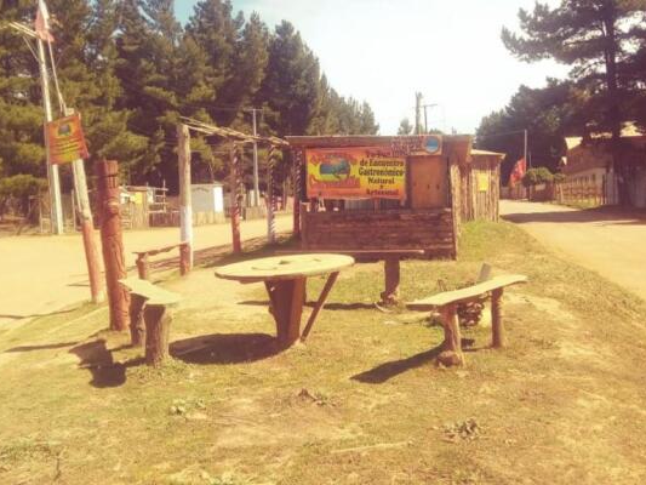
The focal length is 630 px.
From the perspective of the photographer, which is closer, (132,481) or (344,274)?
(132,481)

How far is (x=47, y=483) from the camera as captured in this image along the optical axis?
3856 millimetres

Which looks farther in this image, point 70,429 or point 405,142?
point 405,142

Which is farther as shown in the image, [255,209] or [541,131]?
[541,131]

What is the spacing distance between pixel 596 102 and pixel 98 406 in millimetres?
31049

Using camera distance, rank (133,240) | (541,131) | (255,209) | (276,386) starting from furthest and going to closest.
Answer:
(541,131) > (255,209) > (133,240) > (276,386)

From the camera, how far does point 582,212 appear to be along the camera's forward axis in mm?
31961

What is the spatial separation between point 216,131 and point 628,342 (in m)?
10.1

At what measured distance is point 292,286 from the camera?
6581 millimetres

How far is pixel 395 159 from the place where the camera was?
13942mm

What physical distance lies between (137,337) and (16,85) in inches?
1098

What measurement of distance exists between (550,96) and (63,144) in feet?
92.6

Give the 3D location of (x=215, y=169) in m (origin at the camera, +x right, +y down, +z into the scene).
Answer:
(-8.44, -5.74, 49.01)

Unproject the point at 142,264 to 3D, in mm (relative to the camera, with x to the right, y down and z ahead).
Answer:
(-2799, 347, 9703)

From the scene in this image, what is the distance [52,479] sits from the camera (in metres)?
3.89

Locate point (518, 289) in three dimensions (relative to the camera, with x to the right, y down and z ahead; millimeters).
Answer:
(3029, 724, 9736)

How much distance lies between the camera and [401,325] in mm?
7620

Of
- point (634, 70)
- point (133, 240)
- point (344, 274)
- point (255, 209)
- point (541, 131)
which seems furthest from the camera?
point (541, 131)

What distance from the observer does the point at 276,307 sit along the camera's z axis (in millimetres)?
6624

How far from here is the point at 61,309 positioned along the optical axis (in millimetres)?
10495

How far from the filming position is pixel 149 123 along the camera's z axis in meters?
44.6

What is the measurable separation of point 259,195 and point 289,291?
51.3 m

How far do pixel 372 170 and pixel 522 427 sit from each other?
1006 cm
